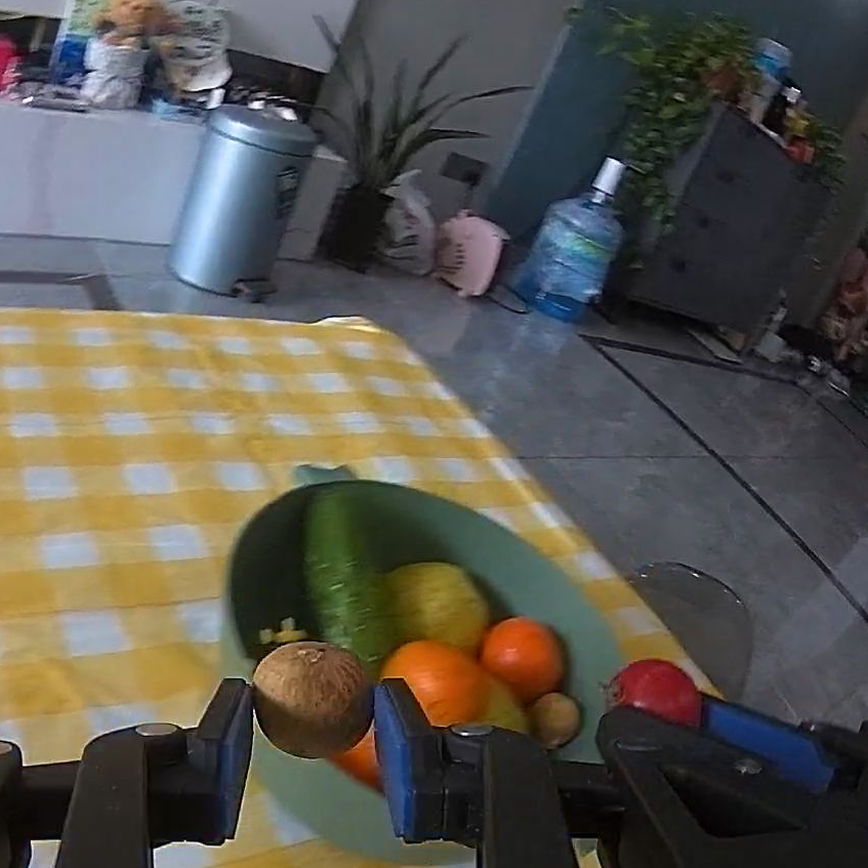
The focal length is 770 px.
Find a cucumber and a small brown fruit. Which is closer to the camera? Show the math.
Cucumber: pixel (342, 570), depth ≈ 33.9 cm
Small brown fruit: pixel (314, 699), depth ≈ 13.8 cm
Compare the depths: 13.8 < 33.9
Closer: small brown fruit
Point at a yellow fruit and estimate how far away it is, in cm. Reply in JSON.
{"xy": [435, 602], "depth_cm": 36.6}
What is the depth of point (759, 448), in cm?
232.9
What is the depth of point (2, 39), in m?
1.439
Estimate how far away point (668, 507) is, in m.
1.684
